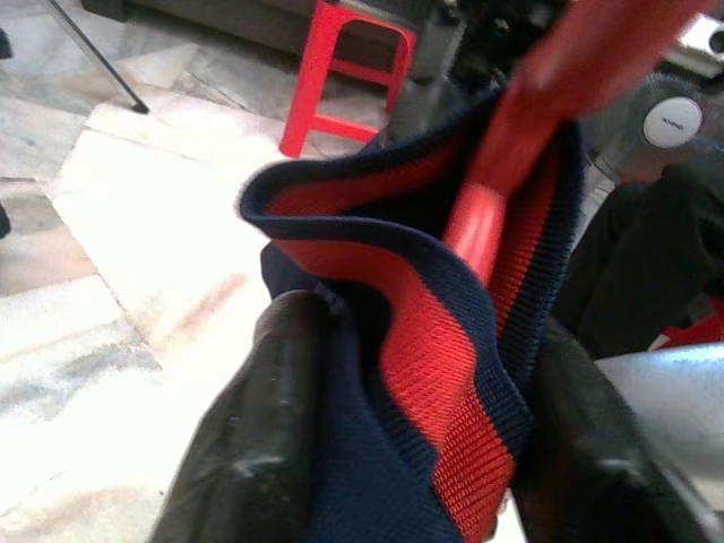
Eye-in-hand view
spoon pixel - can't see any spoon
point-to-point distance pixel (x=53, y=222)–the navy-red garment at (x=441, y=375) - 107.3 cm
